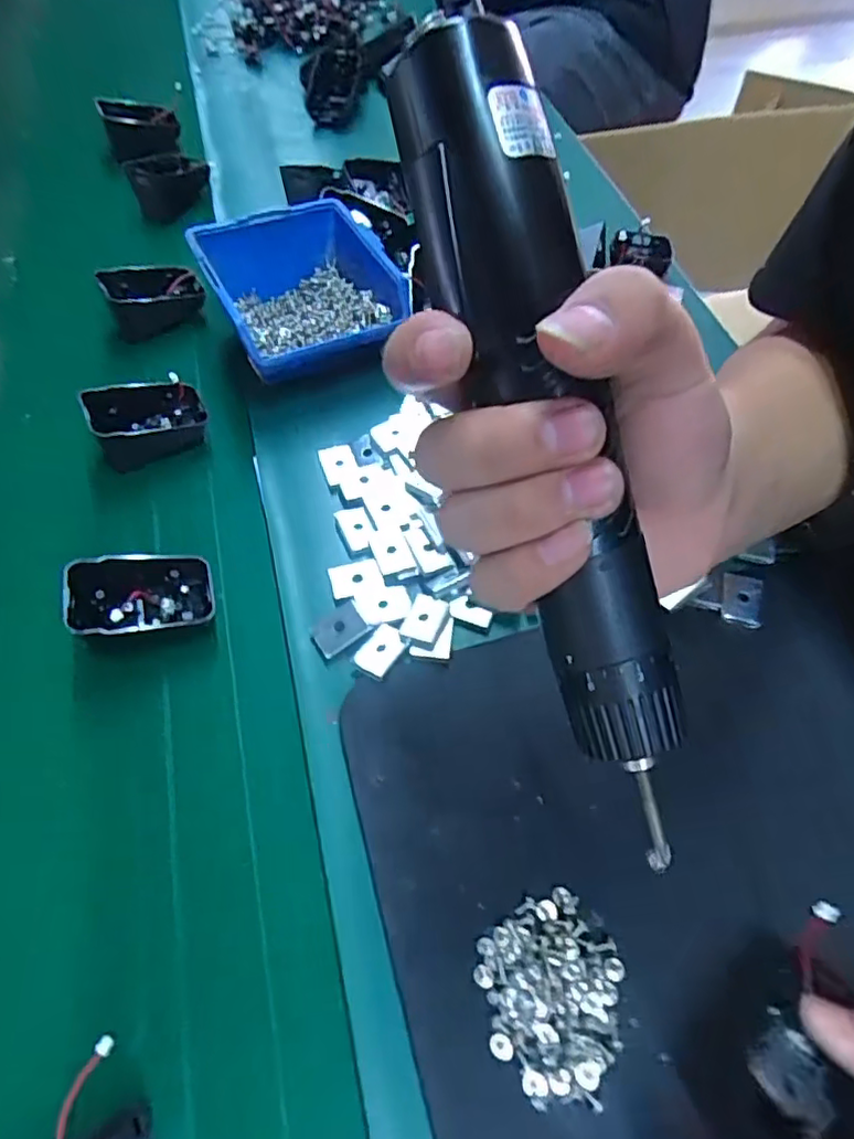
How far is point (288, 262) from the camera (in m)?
0.41
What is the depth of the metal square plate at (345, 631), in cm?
34.0
